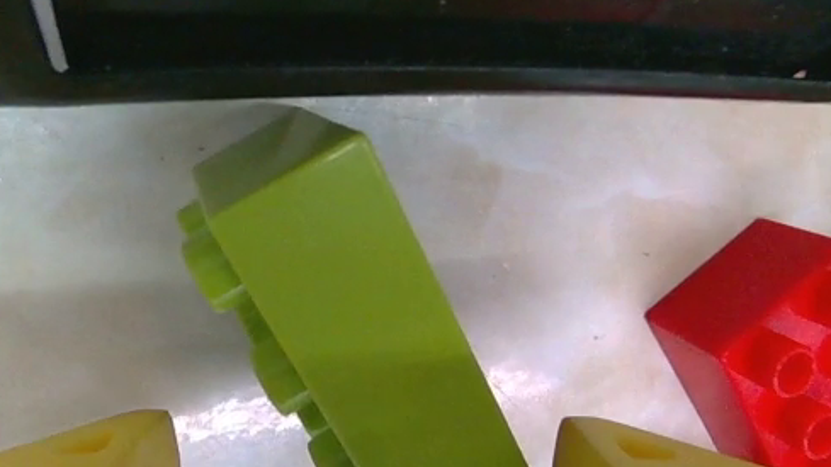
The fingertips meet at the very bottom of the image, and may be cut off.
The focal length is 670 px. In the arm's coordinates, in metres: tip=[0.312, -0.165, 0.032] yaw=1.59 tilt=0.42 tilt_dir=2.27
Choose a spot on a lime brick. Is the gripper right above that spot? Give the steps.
Lime brick: at (373, 352)
Where the gripper would land: (366, 448)
Offset right in the picture ~ -0.004 m
Offset up in the picture ~ 0.021 m
Picture right, in the arm's axes = (cos(yaw), sin(yaw)) = (cos(1.59), sin(1.59)) = (-0.019, 1.000)
Picture up, in the arm's axes = (-sin(yaw), cos(yaw)) = (-1.000, -0.019)
Move = offset right * picture right + offset up * picture up = -0.004 * (-0.019, 1.000) + 0.021 * (-1.000, -0.019) = (-0.021, -0.004) m
Target = tip + move = (0.312, -0.165) + (-0.021, -0.004) = (0.291, -0.169) m
Length of the move = sqrt((-0.021)**2 + (-0.004)**2) = 0.021 m
Lined up (within 0.02 m)? 0.021 >= 0.02, so no
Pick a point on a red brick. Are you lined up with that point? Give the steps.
Red brick: at (797, 360)
Where the gripper would land: (366, 448)
Offset right in the picture ~ 0.077 m
Offset up in the picture ~ 0.004 m
Picture right, in the arm's axes = (cos(yaw), sin(yaw)) = (cos(1.59), sin(1.59)) = (-0.019, 1.000)
Picture up, in the arm's axes = (-sin(yaw), cos(yaw)) = (-1.000, -0.019)
Move = offset right * picture right + offset up * picture up = 0.077 * (-0.019, 1.000) + 0.004 * (-1.000, -0.019) = (-0.005, 0.077) m
Target = tip + move = (0.312, -0.165) + (-0.005, 0.077) = (0.307, -0.088) m
Length of the move = sqrt((-0.005)**2 + 0.077**2) = 0.077 m
Lined up (within 0.02 m)? 0.077 >= 0.02, so no
